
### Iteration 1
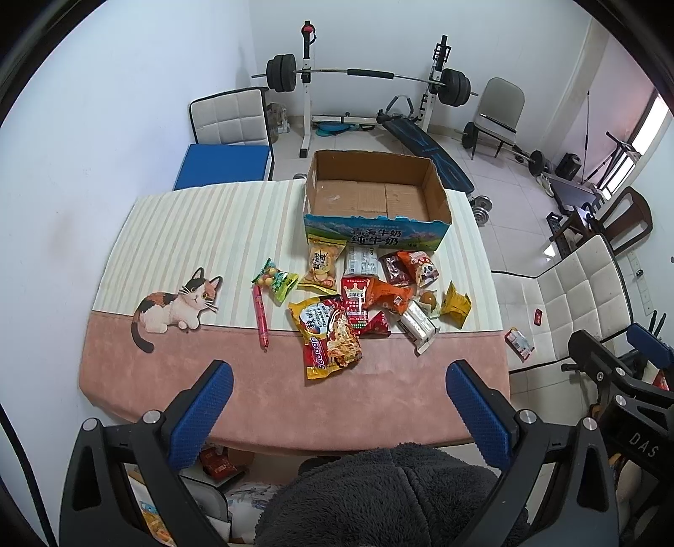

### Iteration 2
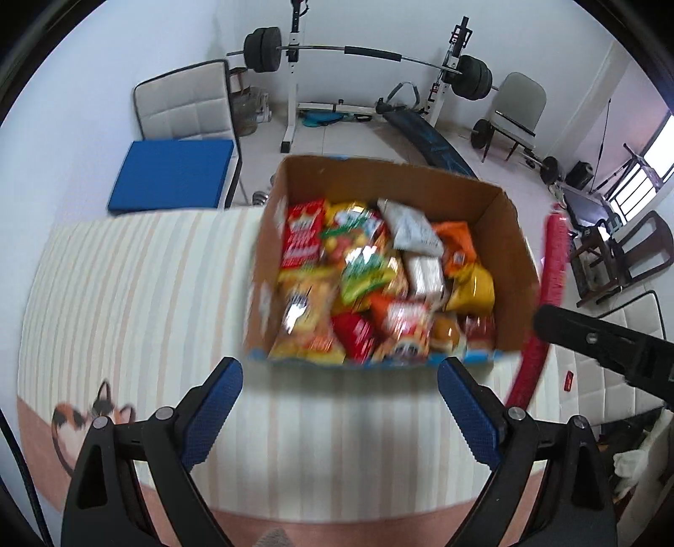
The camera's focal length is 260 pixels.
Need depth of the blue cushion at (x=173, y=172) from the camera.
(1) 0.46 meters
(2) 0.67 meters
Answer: 2
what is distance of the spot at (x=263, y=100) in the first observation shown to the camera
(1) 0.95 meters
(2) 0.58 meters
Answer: 1
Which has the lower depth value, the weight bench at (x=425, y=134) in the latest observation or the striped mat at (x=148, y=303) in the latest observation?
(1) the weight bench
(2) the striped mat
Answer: 2
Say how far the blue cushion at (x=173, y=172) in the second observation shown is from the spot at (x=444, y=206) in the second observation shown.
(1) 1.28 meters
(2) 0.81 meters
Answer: 2
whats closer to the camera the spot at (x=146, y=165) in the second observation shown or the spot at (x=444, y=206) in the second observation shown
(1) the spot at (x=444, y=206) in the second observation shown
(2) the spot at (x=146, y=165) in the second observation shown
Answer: 1
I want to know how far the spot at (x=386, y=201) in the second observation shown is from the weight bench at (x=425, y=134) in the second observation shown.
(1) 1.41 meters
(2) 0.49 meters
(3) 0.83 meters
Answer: 1
